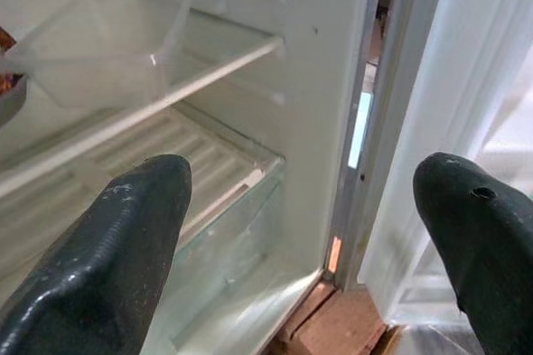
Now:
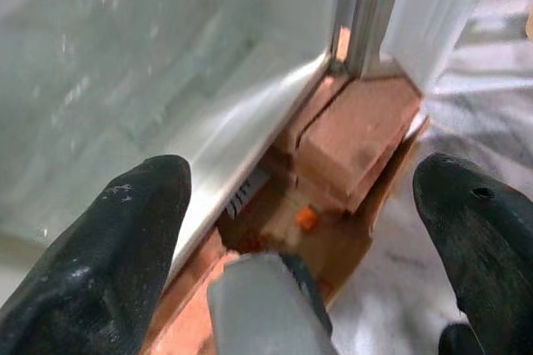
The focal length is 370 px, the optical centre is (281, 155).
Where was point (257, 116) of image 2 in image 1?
[262, 319]
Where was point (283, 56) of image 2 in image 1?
[287, 272]
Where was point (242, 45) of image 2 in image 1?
[259, 259]
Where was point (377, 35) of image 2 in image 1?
[354, 268]
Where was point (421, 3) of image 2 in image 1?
[378, 261]
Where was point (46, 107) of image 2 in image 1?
hidden
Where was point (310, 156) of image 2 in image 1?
[300, 349]
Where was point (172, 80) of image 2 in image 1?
[208, 291]
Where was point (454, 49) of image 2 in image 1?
[398, 299]
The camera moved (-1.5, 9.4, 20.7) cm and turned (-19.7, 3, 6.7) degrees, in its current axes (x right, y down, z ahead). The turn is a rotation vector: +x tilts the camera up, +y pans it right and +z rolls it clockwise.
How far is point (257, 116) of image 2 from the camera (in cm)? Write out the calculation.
Match in image 1: (262, 319)
Lens distortion: small
With the camera's turn undone = (262, 319) rotated by (19.7, -3, -6.7) degrees = (255, 185)
Disparity in y = 185 - 116 = 69 px
Pixels from centre = 185 - 155 = 30 px
Depth = (focal length * move down - pixels from centre * move ahead) / disparity = (370 * 9.4 - 30 * 20.7) / 69 = (3478 - 621) / 69 = 2857 / 69 = 41.4 cm
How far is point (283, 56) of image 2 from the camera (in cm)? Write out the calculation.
Match in image 1: (287, 272)
Lens distortion: small
With the camera's turn undone = (287, 272) rotated by (19.7, -3, -6.7) degrees = (273, 141)
Disparity in y = 141 - 56 = 85 px
Pixels from centre = 141 - 155 = -14 px
Depth = (focal length * move down - pixels from centre * move ahead) / disparity = (370 * 9.4 - (-14) * 20.7) / 85 = (3478 - (-289.8)) / 85 = 3767.8 / 85 = 44.3 cm
